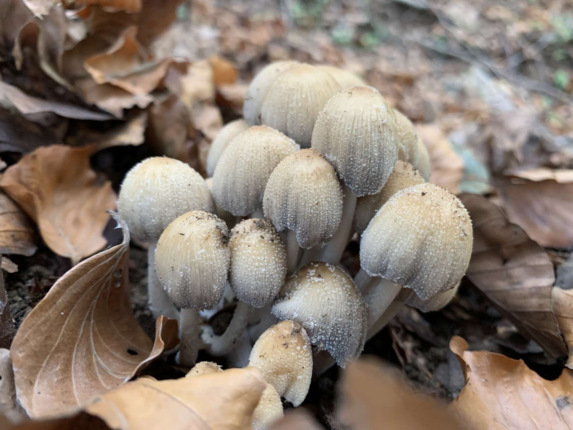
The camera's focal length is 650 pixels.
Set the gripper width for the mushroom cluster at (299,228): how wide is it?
7.4 centimeters
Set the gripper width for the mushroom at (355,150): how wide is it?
2.0 centimeters
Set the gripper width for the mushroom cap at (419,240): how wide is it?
2.7 centimeters
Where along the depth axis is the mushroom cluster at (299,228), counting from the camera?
15.2 centimeters
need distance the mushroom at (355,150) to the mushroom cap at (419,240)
2.5 centimeters
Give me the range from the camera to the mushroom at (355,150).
15.0 centimeters
